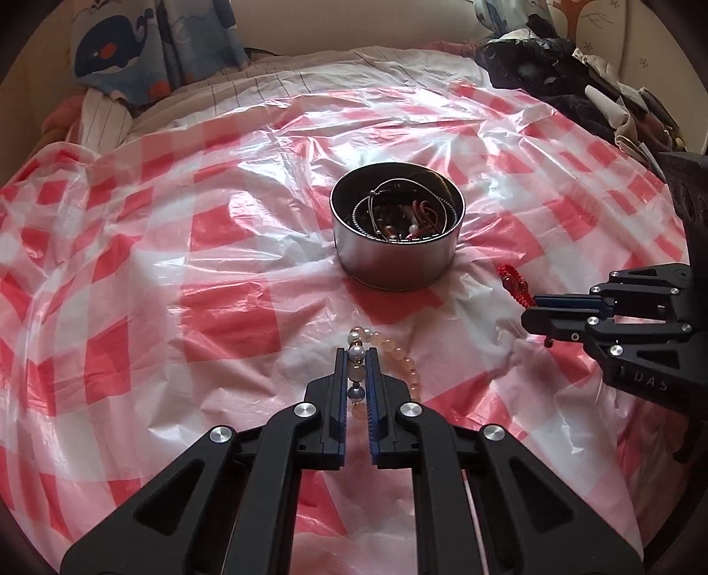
Along the viewing direction, how far away is the red-and-white checked plastic sheet at [177, 266]? [m] Return JSON.
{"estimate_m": 0.164}
Along the viewing direction, how far away is the spot at pixel [182, 433]? [m] Return JSON.
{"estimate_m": 0.104}
Along the viewing direction, how far away is the round metal tin at [398, 261]? [m] Return JSON.
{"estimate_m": 0.172}
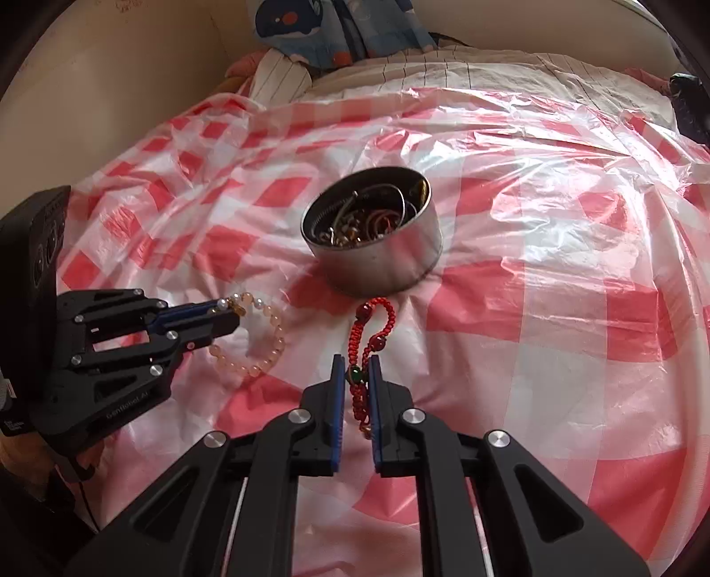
Along the viewing direction, how far away is the sheet at [266, 351]? [m] Return JSON.
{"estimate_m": 0.181}
Along the viewing direction, how far away is the spot at pixel [422, 160]? [m] Return JSON.
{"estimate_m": 0.262}
Along the viewing direction, how far away is the spot at pixel [171, 452]? [m] Return JSON.
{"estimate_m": 0.141}
